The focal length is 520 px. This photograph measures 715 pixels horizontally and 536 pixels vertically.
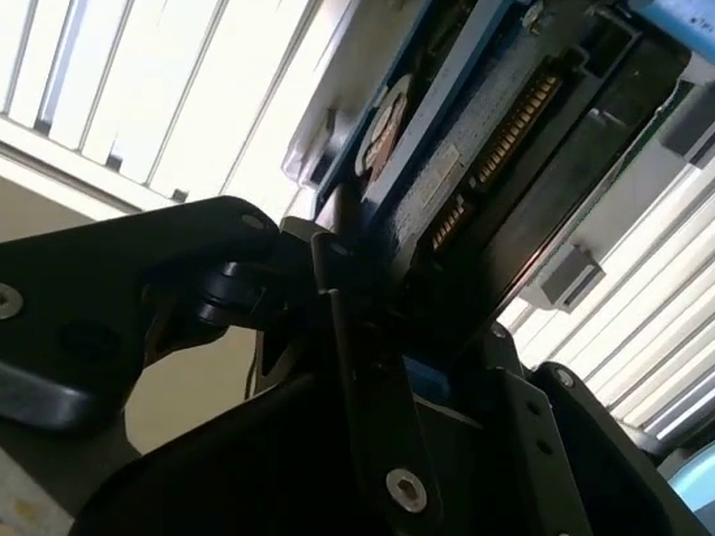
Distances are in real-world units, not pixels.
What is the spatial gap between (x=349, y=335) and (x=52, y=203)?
0.298m

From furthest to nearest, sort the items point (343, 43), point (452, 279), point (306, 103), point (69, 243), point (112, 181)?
point (112, 181) → point (306, 103) → point (343, 43) → point (452, 279) → point (69, 243)

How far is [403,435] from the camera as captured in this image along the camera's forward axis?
0.075 m

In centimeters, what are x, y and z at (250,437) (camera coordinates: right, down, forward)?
(-1.5, 2.4, 7.3)

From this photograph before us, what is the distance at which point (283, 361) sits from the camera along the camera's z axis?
100 millimetres

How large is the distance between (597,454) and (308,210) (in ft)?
0.791

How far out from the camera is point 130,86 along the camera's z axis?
280 millimetres

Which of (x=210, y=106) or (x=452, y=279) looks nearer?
(x=452, y=279)

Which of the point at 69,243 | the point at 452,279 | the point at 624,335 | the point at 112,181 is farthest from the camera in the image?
the point at 624,335

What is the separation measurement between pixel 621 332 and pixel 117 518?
375 millimetres

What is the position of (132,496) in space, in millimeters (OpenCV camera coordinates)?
(-25, 26, 59)

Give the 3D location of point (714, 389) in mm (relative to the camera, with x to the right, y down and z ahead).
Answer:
(278, 95, 392)

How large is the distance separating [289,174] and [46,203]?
15.5 cm

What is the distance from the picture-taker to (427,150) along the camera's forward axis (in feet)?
0.425

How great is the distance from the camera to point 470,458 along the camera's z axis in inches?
3.46

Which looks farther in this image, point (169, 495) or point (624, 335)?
point (624, 335)

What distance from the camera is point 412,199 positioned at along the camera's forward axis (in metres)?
0.126

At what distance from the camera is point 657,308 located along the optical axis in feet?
1.157

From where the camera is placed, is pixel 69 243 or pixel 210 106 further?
pixel 210 106

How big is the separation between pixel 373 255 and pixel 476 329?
1.36 inches

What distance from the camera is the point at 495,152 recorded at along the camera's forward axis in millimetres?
104

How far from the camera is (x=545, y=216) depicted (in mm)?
98

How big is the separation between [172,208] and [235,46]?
0.200 meters
